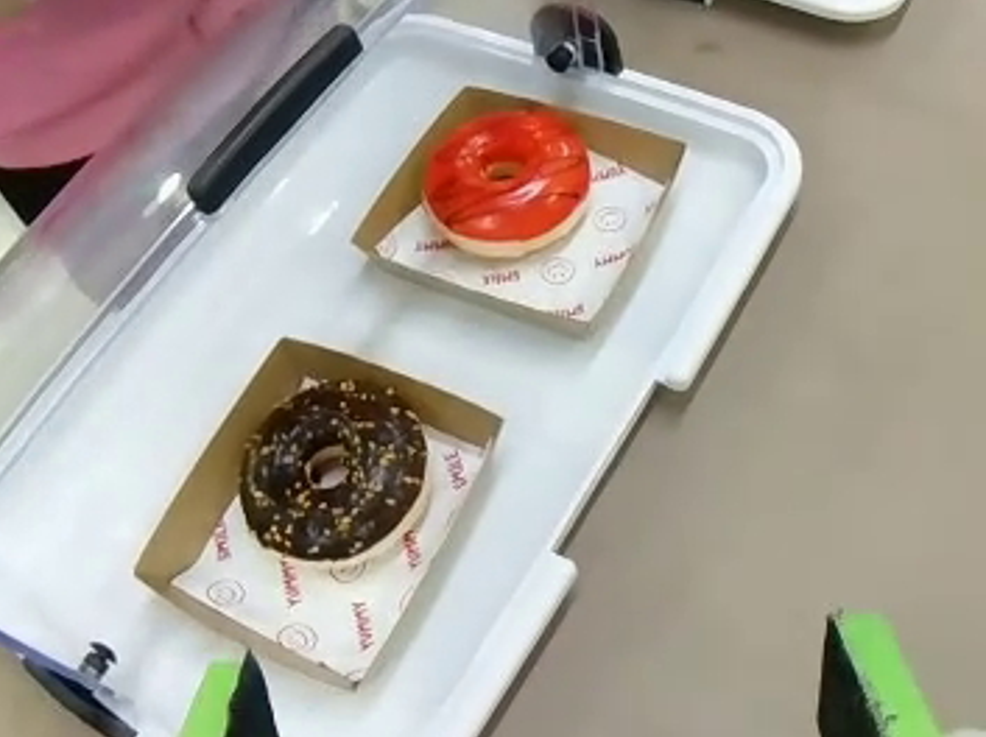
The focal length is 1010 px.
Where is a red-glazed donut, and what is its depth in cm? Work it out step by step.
Position in the image: (509, 180)
Edges: (425, 182), (590, 182)
Size in the image = 590 - 425 = 165 px
Actual size: about 8.9 cm
Distance = focal length * actual size / size in the image = 1010 * 8.9 / 165 = 54.5 cm
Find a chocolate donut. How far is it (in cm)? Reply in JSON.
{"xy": [336, 459], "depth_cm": 46.7}
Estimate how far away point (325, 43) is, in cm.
37.0
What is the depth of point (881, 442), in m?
0.468
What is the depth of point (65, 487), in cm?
51.1
